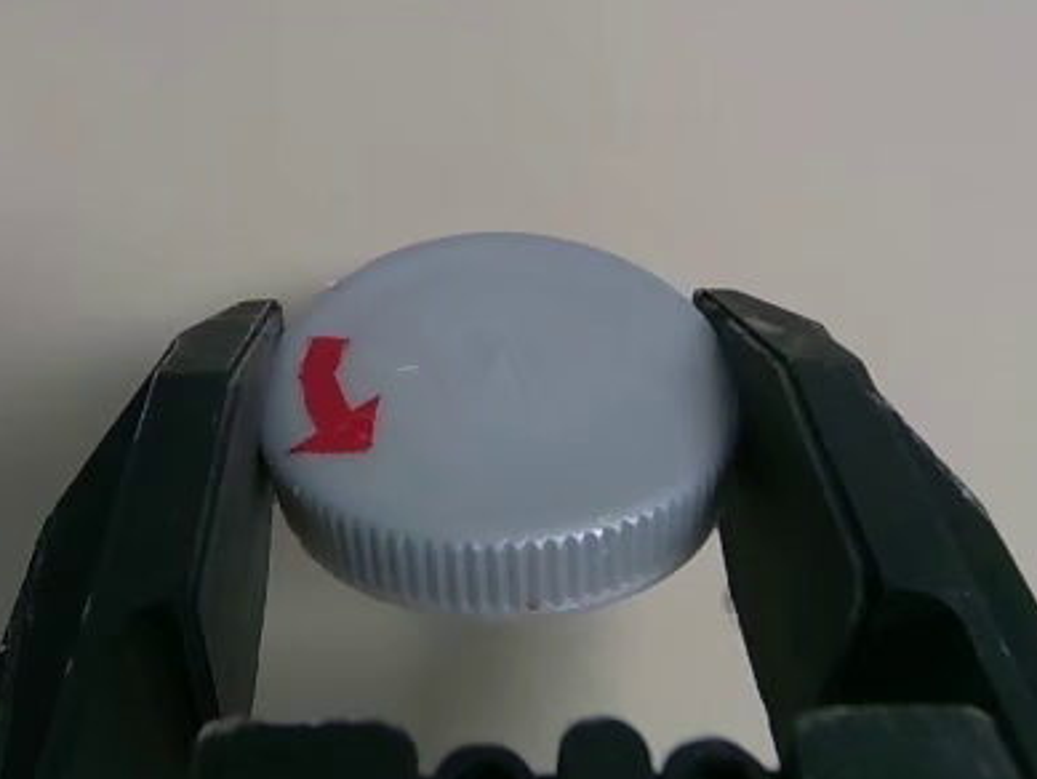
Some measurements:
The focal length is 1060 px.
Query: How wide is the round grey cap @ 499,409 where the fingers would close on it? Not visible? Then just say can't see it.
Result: The real-world width of the round grey cap @ 499,409 is close to 0.05 m.
